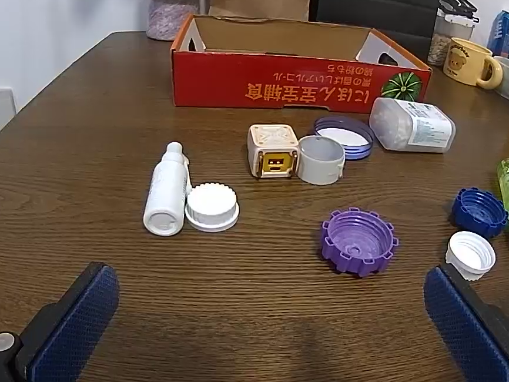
width of the white ridged cap at (212, 208)	3.8 centimetres.
distance camera to the white ridged cap at (212, 208)	25.7 centimetres.
d(the purple-rimmed lid at (359, 241), the red cardboard box at (225, 63))	25.0 centimetres.
